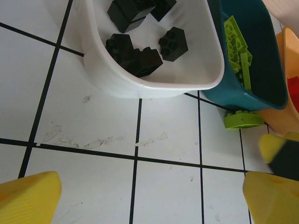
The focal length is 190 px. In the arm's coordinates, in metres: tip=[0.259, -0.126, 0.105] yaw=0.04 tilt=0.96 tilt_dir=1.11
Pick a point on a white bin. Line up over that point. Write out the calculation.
White bin: pixel (177, 89)
Spot straight below the gripper: (92, 179)
Offset right in the image ≈ 0.050 m
Offset up in the image ≈ 0.077 m
Image right, in the arm's axes = (cos(yaw), sin(yaw)) = (cos(0.04), sin(0.04)) = (0.999, 0.040)
Image up, in the arm's axes = (-sin(yaw), cos(yaw)) = (-0.040, 0.999)
Move = offset right * image right + offset up * image up = 0.050 * (0.999, 0.040) + 0.077 * (-0.040, 0.999) = (0.047, 0.079) m
Goal = tip + move = (0.259, -0.126) + (0.047, 0.079) = (0.306, -0.047) m
Distance to move = sqrt(0.047^2 + 0.079^2) = 0.092 m
Lined up before moving (within 0.02 m)? 0.092 >= 0.02, so no
